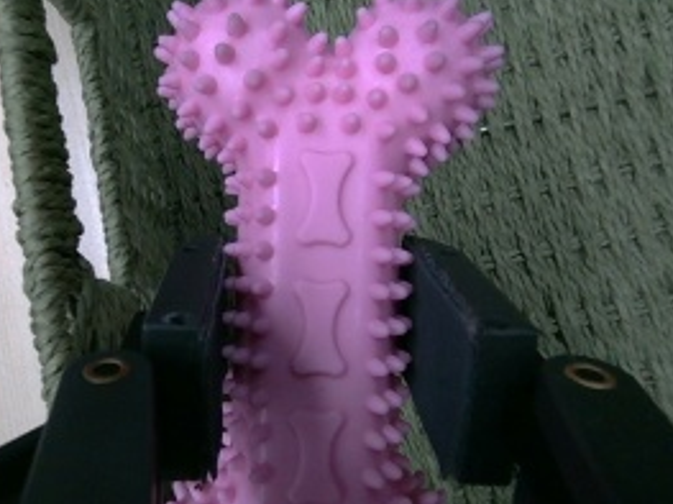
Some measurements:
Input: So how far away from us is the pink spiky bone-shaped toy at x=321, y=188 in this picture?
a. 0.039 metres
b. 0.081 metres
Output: b
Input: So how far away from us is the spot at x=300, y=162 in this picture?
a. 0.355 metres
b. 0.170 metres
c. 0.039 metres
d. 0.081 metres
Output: d
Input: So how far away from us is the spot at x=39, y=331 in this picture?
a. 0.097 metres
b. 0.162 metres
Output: a
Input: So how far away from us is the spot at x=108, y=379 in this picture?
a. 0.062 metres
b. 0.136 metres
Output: a
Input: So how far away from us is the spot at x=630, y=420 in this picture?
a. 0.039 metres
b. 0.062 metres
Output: b
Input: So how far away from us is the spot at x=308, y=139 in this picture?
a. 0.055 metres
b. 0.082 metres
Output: b
